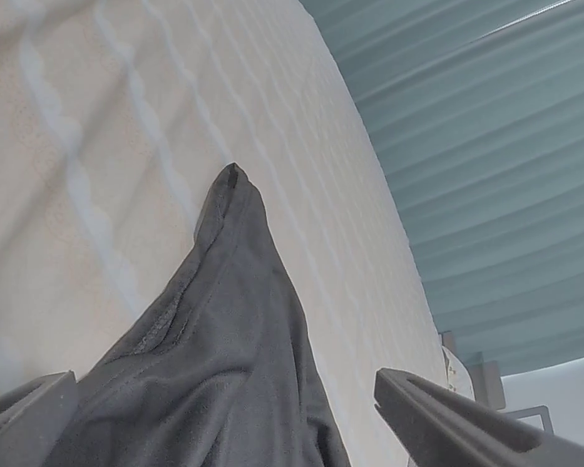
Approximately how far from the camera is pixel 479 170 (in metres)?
1.40

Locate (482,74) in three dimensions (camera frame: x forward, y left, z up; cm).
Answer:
(126.4, -86.0, 67.0)

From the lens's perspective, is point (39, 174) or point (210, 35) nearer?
point (39, 174)

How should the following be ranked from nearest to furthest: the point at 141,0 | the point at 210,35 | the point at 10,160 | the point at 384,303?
the point at 10,160 → the point at 141,0 → the point at 210,35 → the point at 384,303

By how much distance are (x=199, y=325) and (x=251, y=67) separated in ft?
1.17

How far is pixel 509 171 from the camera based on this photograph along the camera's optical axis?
1.36 metres

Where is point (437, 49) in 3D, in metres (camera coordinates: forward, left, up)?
(1.289, -0.670, 0.788)

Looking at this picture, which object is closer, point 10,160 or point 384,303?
point 10,160

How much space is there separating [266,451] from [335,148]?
22.46 inches

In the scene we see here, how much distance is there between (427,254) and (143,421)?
5.367 ft

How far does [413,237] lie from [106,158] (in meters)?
1.59

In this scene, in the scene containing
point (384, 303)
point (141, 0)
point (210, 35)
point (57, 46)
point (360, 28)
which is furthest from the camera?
point (360, 28)

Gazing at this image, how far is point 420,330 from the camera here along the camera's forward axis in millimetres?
982

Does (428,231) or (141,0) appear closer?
(141,0)

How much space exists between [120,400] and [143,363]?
22 mm

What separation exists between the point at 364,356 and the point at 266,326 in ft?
0.91

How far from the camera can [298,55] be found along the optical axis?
26.22 inches

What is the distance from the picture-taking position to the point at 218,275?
0.682ft

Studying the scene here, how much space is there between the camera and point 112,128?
17.6 cm

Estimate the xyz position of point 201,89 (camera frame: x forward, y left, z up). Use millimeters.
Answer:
(281, 81, 137)

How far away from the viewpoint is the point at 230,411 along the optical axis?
0.596 ft

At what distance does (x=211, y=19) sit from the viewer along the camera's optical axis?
346 millimetres

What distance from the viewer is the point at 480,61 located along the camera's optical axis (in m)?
1.25
